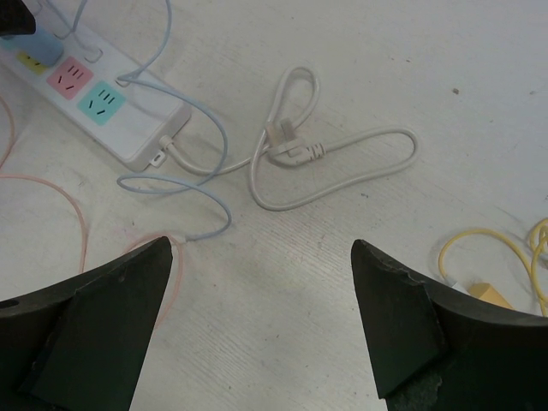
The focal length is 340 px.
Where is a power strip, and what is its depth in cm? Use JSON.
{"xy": [126, 117], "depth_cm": 30.2}
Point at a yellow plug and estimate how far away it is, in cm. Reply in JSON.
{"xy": [484, 291], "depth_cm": 26.8}
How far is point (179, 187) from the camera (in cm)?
32.0
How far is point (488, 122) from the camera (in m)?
0.32
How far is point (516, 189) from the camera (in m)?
0.31
